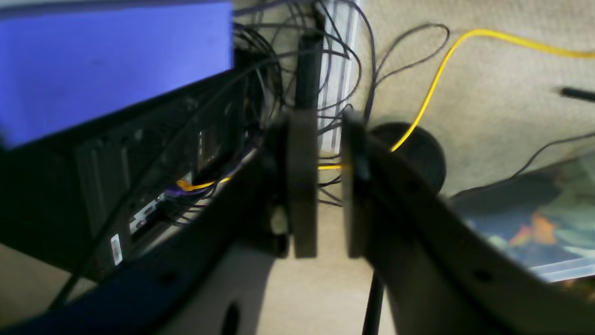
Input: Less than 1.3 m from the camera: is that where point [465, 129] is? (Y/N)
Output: Y
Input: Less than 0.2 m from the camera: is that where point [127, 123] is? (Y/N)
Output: N
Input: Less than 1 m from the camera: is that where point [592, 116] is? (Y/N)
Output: Y
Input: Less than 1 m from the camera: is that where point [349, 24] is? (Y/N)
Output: Y
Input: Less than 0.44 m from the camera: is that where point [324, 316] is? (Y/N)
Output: N
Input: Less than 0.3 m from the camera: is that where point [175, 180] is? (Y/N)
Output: N
